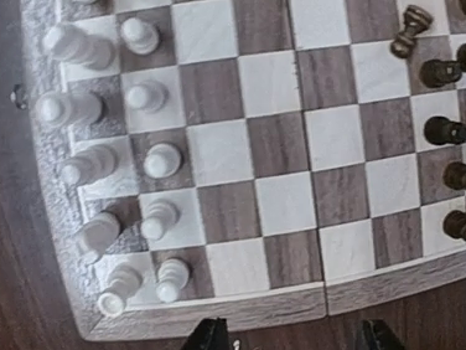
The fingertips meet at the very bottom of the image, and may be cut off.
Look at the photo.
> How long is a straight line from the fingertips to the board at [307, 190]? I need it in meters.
0.121 metres
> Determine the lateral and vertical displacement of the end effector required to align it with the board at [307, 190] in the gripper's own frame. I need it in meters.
right by 0.009 metres; down by 0.032 metres
